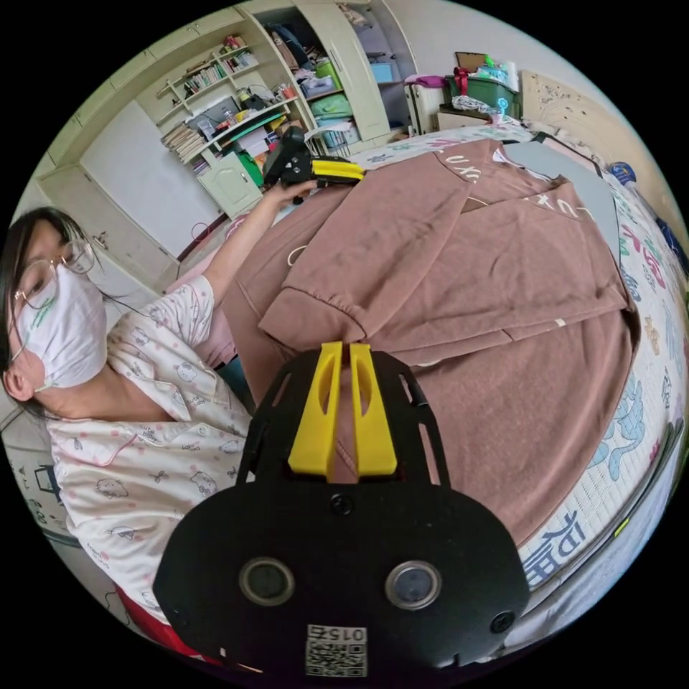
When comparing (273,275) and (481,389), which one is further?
(273,275)

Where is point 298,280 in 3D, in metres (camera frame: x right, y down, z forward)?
(-0.070, -0.106, 0.296)

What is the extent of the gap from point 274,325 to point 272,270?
161mm

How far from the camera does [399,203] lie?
331 mm

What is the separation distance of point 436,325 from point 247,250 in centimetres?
48.4

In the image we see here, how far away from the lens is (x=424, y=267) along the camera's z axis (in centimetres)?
25.7

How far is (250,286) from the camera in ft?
1.267

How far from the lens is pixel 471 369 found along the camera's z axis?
0.200 metres

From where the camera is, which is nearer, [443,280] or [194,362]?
[443,280]

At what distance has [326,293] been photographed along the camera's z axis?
273 millimetres

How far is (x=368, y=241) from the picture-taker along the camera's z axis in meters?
0.306

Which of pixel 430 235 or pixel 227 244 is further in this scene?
pixel 227 244

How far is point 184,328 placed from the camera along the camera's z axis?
1.423 ft

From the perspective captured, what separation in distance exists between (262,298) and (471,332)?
345 millimetres

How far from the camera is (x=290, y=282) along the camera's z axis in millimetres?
298

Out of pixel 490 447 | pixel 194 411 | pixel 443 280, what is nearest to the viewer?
pixel 490 447

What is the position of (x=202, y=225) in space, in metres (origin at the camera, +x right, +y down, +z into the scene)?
(-2.365, -2.076, 2.516)

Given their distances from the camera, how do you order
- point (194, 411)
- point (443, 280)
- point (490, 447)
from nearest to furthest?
1. point (490, 447)
2. point (443, 280)
3. point (194, 411)

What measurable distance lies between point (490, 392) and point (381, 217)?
0.334 meters

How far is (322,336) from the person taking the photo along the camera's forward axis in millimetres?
253

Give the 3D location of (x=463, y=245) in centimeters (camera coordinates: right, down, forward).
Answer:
(18.7, -16.5, 26.2)

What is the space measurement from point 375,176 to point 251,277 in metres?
0.400

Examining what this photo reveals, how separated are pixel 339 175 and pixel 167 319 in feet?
1.839
